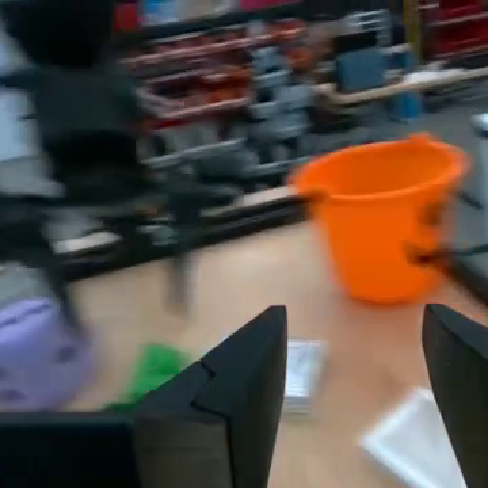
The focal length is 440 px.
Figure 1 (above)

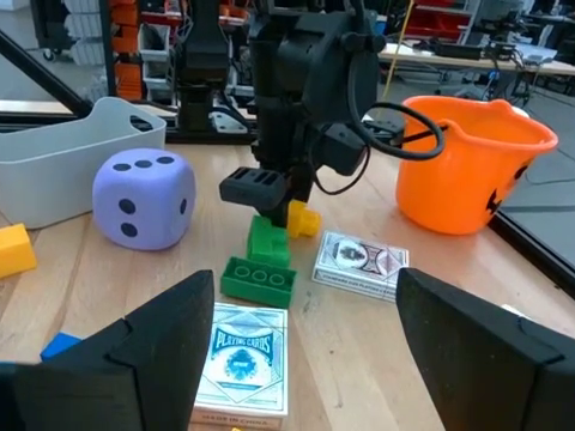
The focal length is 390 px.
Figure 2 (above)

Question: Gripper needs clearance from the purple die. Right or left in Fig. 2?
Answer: right

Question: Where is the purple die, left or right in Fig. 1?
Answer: left

